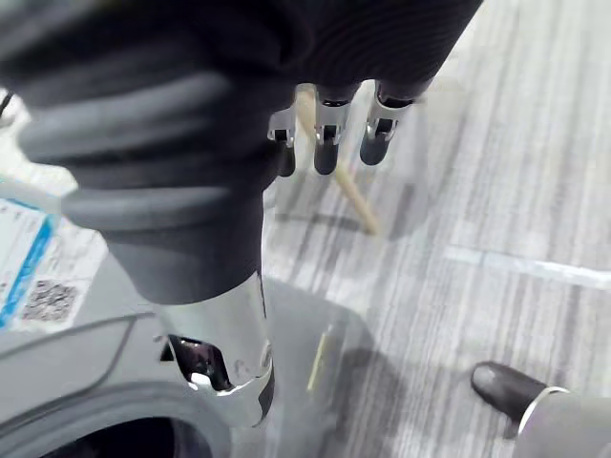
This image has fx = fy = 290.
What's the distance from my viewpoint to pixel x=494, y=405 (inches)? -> About 18 inches.
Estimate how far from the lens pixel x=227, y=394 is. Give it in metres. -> About 0.07 metres.
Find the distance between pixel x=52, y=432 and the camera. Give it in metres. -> About 0.17 metres.
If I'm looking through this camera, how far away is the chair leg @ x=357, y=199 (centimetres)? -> About 52 centimetres.
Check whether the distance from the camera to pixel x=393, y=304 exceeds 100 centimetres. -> No.
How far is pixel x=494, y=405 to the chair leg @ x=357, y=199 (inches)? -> About 16 inches.
